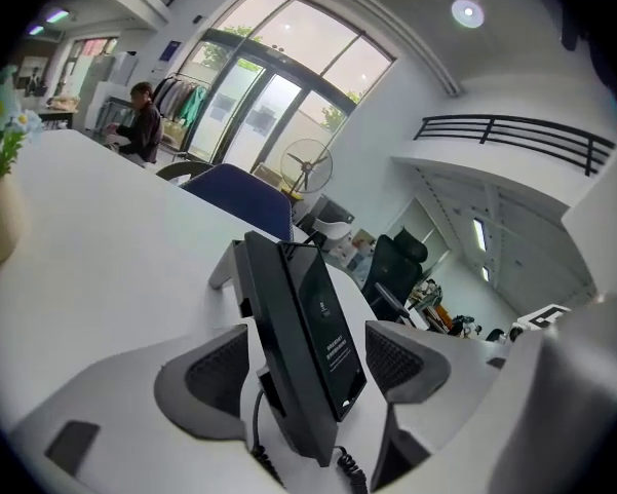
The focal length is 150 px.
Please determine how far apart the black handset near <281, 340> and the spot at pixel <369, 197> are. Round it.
~354 centimetres
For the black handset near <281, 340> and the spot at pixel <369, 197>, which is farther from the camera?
the spot at pixel <369, 197>
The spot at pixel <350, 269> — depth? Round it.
~335 centimetres
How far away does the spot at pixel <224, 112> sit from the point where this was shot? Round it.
~214 centimetres
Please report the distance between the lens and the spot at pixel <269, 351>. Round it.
~9 centimetres
